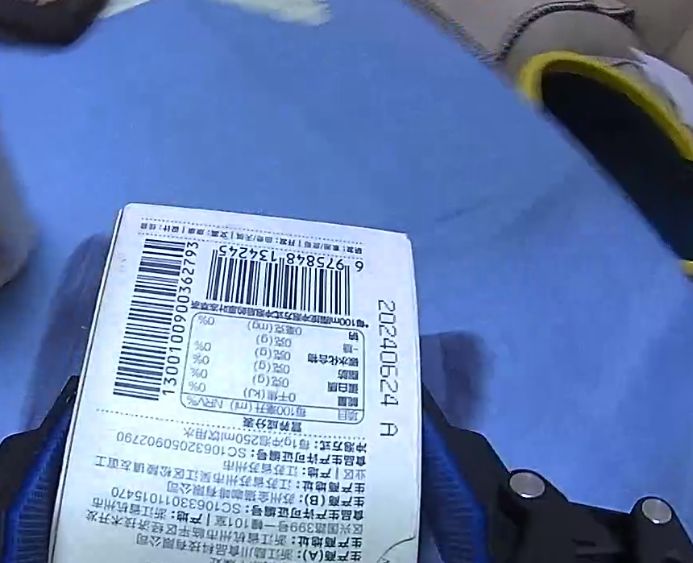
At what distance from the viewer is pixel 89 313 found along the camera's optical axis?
0.482ft

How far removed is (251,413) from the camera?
91 millimetres

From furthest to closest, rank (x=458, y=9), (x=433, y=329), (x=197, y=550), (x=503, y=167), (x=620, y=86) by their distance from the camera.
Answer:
(x=458, y=9), (x=620, y=86), (x=503, y=167), (x=433, y=329), (x=197, y=550)

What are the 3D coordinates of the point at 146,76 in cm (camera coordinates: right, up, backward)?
(-9.1, 9.7, -20.6)

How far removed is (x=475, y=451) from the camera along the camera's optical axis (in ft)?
0.304

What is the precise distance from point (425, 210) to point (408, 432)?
0.400 feet

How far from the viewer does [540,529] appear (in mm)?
70

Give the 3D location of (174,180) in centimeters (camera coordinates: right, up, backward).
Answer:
(-6.6, 3.9, -18.1)

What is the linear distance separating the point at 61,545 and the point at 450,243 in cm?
16.9

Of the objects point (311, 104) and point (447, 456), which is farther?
point (311, 104)

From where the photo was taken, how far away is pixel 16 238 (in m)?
0.139

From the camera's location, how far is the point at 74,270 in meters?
0.153

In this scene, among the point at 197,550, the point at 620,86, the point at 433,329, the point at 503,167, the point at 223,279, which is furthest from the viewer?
the point at 620,86

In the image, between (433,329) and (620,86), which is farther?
(620,86)

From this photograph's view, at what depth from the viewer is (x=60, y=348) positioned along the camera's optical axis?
139 mm

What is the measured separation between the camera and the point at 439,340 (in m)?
0.175

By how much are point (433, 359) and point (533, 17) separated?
1.024 meters

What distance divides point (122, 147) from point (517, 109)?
0.683 ft

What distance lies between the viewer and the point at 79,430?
0.271 feet

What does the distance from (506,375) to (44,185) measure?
191 mm

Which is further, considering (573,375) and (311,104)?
(311,104)

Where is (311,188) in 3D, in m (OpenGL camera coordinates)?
(-0.013, 0.037, -0.194)

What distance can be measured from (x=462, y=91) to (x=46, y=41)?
0.226m
